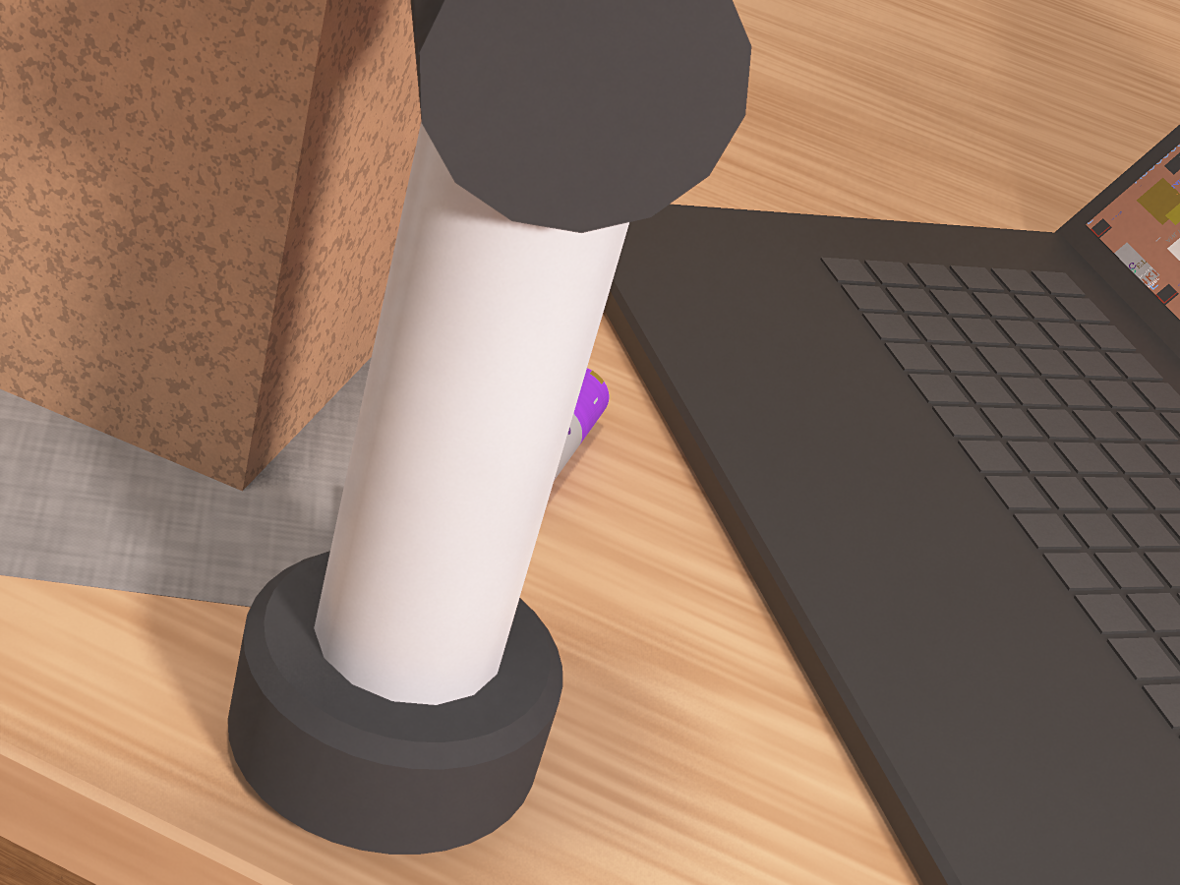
Question: Which is the more faraway one, point <678, 419> or point <893, 710>?
(A) point <893, 710> (B) point <678, 419>
Answer: (B) point <678, 419>

Question: Give the depth of point <358, 313> relative to the camera.
(A) 52.9 centimetres (B) 87.1 centimetres (C) 143.2 centimetres
Answer: (A) 52.9 centimetres

Question: Which of these is closer to the viewer: point <70, 327> or point <822, 394>?
(A) point <70, 327> (B) point <822, 394>
Answer: (A) point <70, 327>

